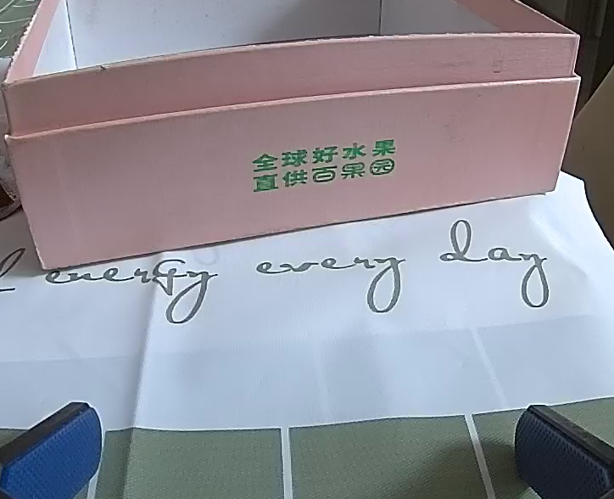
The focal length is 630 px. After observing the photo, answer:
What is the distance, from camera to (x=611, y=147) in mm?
629

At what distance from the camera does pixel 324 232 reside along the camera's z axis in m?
0.222

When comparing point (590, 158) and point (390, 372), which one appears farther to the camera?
point (590, 158)

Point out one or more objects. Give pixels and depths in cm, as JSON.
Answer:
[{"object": "empty box", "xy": [291, 130], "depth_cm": 19.7}]

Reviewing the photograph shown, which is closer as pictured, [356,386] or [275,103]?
[356,386]

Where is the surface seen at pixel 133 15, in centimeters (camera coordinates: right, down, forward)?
(-10.1, -13.7, 34.2)

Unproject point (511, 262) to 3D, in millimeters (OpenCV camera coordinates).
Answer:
(70, 4, 209)

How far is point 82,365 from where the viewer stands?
17.3cm

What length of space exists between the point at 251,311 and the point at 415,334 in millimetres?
50

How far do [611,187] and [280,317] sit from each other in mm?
564

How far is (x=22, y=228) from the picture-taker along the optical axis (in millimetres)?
227

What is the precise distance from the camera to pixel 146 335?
18.2 cm

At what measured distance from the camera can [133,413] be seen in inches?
6.27

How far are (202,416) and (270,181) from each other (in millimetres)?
82

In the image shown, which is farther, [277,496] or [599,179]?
[599,179]

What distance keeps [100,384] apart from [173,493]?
0.042 metres

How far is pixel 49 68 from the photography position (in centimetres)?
24.6

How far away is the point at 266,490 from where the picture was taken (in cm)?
14.2
